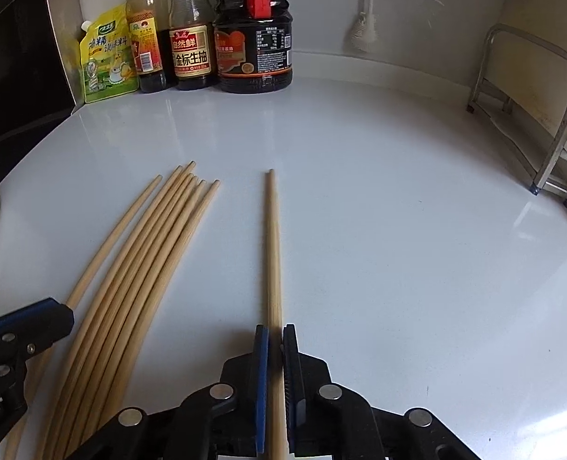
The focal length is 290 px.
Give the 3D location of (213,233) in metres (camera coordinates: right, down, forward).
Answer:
(-0.042, 0.002, 0.170)

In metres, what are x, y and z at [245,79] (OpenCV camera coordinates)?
(-0.045, -0.191, 0.324)

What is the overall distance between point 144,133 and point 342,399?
306 millimetres

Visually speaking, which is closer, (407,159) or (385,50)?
(407,159)

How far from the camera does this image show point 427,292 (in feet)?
0.468

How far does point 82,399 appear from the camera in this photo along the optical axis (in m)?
0.094

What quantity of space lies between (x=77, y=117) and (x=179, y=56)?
0.202 m

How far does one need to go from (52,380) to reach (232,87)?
358mm

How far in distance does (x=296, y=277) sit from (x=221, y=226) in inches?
2.29

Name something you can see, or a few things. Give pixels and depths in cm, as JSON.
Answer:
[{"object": "lone chopstick", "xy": [273, 242], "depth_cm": 16.4}]

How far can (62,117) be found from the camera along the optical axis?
1.257 ft

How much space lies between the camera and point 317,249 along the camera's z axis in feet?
0.533

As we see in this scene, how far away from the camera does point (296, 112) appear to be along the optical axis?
295 millimetres

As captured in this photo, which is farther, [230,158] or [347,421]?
[230,158]

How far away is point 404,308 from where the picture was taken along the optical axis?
13.6 cm

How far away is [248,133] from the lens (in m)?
0.260

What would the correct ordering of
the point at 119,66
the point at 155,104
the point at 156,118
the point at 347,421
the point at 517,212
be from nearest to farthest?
the point at 347,421 < the point at 517,212 < the point at 156,118 < the point at 155,104 < the point at 119,66

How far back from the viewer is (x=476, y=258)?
0.527ft
